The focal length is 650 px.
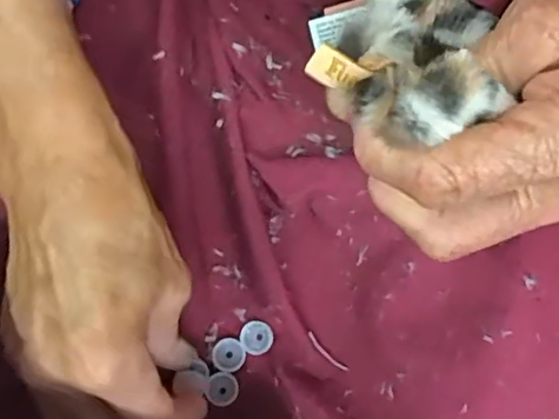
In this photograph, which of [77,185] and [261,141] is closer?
[77,185]

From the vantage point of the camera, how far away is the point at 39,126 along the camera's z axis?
0.25m

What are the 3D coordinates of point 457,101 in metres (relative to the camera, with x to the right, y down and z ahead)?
(0.051, -0.031, 0.187)

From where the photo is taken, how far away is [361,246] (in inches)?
12.29

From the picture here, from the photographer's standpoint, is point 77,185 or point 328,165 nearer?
point 77,185

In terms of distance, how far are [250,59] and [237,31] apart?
0.046ft

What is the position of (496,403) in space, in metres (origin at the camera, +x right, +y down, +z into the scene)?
(0.086, 0.077, 0.260)

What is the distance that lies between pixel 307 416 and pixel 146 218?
0.12 meters

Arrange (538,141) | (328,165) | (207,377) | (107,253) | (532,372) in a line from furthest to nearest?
(207,377)
(328,165)
(532,372)
(107,253)
(538,141)

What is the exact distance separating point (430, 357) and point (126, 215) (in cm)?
13.9

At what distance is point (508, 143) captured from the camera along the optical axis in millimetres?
186

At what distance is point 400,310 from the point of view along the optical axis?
292 mm

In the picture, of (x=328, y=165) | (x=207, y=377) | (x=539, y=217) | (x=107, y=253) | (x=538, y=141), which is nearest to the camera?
(x=538, y=141)

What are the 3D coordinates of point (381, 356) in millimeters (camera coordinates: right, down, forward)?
(46, 66, 293)

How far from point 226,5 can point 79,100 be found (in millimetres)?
90

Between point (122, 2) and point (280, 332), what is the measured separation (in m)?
0.19

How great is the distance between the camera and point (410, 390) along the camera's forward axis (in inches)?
10.94

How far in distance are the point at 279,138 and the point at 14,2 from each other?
0.416 feet

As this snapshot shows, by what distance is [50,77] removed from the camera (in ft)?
0.81

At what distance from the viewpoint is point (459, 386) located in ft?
0.87

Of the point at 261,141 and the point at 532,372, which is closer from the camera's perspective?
the point at 532,372

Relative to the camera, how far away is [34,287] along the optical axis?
239mm

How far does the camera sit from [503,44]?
0.20m
